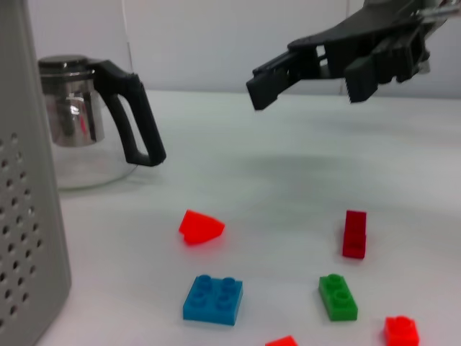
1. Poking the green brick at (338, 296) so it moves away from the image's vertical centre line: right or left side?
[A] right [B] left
[B] left
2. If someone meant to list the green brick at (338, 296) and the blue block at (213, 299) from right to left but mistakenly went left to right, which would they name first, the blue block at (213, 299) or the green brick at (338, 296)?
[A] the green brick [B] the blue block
[B] the blue block
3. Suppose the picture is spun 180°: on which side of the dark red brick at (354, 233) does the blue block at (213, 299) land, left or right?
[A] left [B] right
[B] right
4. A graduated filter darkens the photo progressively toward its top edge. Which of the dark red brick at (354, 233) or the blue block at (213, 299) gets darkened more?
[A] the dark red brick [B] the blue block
[A] the dark red brick
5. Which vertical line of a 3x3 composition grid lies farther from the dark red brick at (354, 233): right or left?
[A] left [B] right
[A] left
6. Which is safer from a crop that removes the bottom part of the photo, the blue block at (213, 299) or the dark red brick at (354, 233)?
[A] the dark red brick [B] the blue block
[A] the dark red brick
